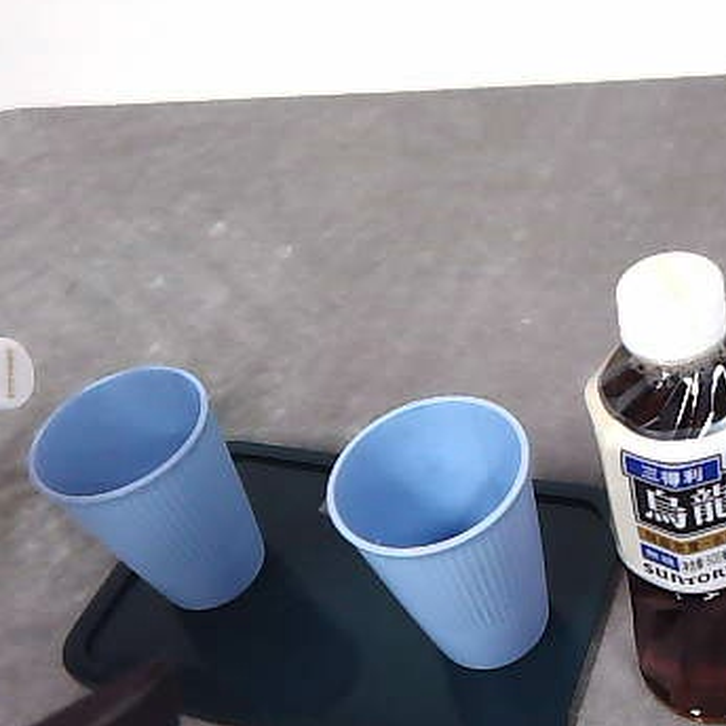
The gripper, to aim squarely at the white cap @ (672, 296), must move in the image up.
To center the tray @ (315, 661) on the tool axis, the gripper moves 0.090m to the left and 0.182m down.
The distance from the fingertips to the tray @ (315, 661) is 0.347m.
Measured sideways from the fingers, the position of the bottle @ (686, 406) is 0.053m to the right.
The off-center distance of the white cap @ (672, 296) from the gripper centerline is 0.047m to the right.
